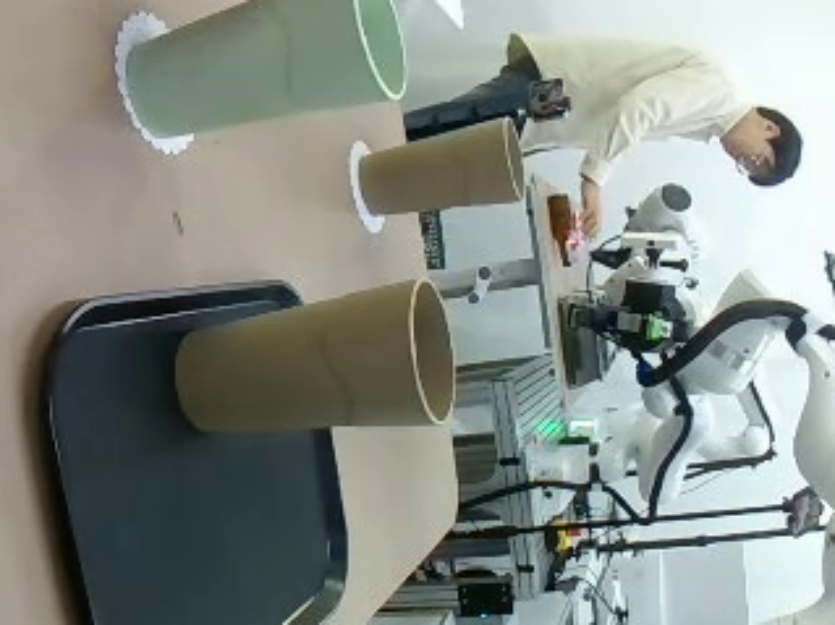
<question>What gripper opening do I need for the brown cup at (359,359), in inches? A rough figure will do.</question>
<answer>3 in</answer>
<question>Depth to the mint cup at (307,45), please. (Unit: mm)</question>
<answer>Somewhere near 500 mm.</answer>
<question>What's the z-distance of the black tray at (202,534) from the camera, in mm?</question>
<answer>Roughly 594 mm.</answer>
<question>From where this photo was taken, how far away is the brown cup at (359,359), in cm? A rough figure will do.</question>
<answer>About 52 cm.</answer>
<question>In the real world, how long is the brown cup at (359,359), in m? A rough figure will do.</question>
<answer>It measures roughly 0.17 m.</answer>
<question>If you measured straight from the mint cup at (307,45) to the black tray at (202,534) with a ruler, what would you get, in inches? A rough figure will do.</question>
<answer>12 in or so.</answer>
